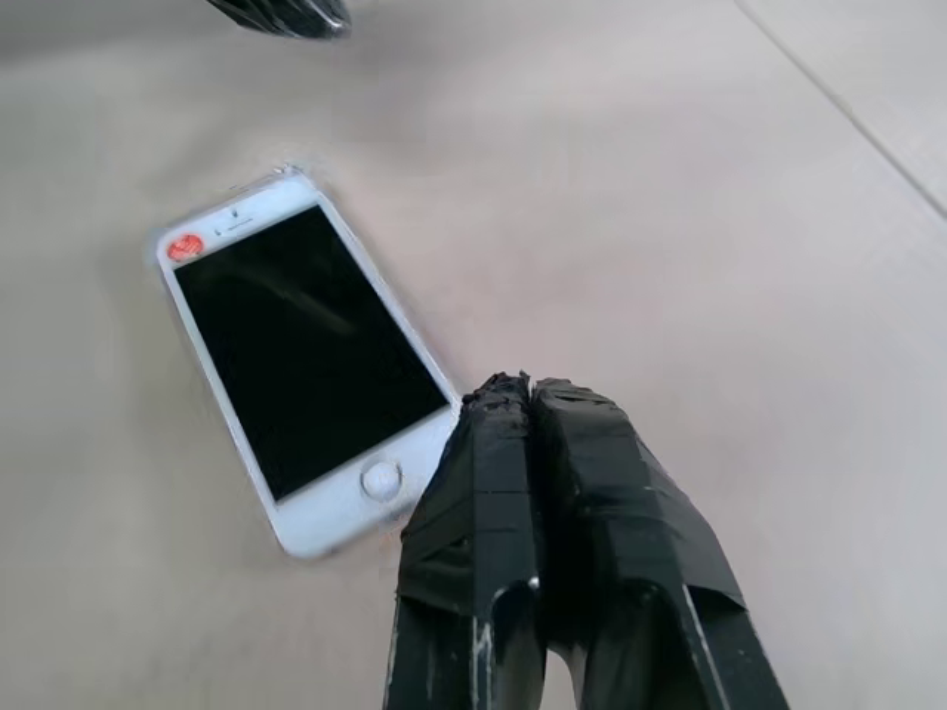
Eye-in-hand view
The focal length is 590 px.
farther object (the small red round sticker | the round home button)	the small red round sticker
width (the round home button)	1 centimetre
